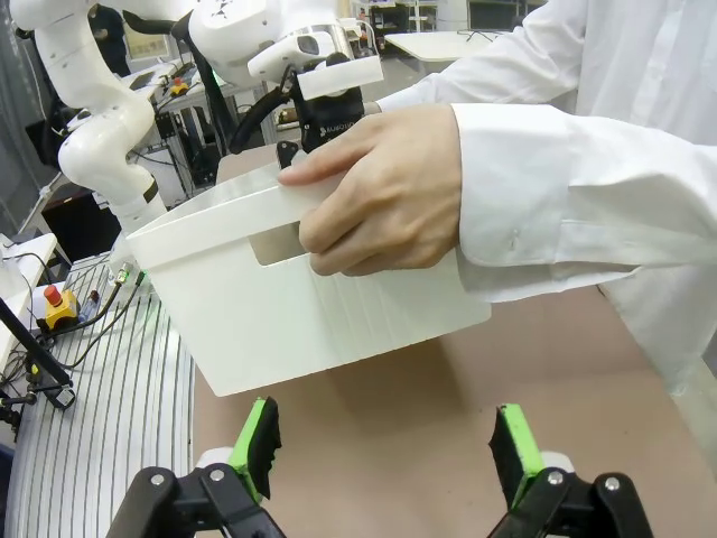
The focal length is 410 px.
Prompt: How far away from the viewer does the point at (234, 504) sit?
Response: Maybe 8.1 centimetres.

Prompt: How far away from the viewer does the point at (206, 430) sit?
Response: Maybe 44.6 centimetres.

Prompt: How far away from the viewer does the point at (213, 314) sit?
Response: Maybe 31.0 centimetres.

Prompt: How far away from the viewer does the point at (555, 242) sit?
Response: Maybe 22.9 centimetres.

Prompt: How far away from the viewer does the point at (476, 232) sit?
Response: Maybe 22.3 centimetres.

Prompt: How far away from the viewer does the point at (473, 424) sit?
Response: Maybe 42.3 centimetres.

Prompt: Guess how far the point at (685, 277) is from the lens.
Response: I'd say 37.1 centimetres.

